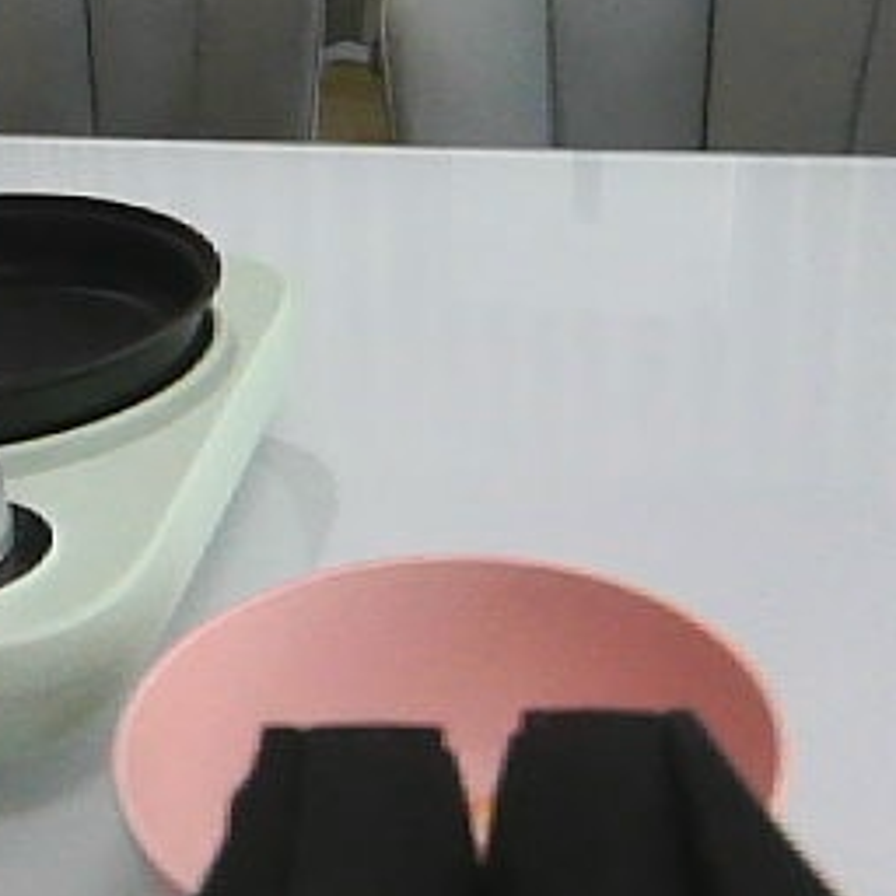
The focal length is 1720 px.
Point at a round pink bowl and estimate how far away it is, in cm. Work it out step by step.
Location: (456, 645)
Edge pixels: (113, 757), (738, 653)
Apparent span = √((738 - 113)² + (757 - 653)²) = 634 px
Physical span ≈ 13.0 cm
Distance from the camera = focal length · physical span / apparent span = 1720 · 13.0 / 634 = 35.3 cm
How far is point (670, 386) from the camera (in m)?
0.631
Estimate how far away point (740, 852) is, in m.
0.094
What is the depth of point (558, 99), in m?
1.343
